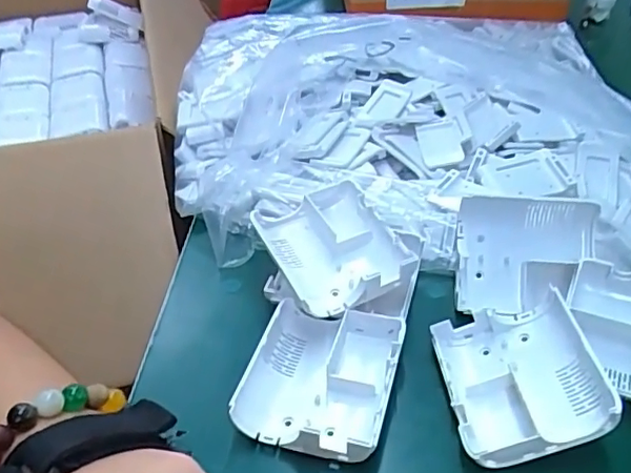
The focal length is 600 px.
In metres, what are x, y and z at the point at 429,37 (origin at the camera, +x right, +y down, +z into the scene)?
(0.091, -0.158, 0.480)

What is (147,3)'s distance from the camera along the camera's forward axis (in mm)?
861

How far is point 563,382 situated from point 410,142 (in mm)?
226

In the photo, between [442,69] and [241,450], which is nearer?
[241,450]

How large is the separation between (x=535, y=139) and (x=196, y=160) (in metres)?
0.25

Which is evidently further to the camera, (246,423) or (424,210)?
(424,210)

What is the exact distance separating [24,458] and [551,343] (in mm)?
236

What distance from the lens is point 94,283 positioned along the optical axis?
405 millimetres

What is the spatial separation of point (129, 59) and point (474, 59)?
509mm

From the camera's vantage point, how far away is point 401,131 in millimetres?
453

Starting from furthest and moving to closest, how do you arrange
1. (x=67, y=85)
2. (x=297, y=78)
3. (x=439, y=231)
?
(x=67, y=85)
(x=297, y=78)
(x=439, y=231)

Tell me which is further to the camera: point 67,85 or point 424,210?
point 67,85

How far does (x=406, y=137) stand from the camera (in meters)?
0.45

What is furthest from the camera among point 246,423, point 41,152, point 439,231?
point 41,152

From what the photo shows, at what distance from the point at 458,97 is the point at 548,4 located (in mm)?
263

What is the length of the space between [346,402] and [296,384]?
0.03m

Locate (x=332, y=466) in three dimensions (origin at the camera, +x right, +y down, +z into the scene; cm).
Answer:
(0.8, 10.6, 27.6)

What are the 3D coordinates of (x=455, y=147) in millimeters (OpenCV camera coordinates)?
(100, -63, 428)

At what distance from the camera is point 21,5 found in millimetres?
994

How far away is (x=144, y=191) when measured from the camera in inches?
16.78

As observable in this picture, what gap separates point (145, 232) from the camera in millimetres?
416

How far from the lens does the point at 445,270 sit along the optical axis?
1.215ft

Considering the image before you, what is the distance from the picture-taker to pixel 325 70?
46.3cm
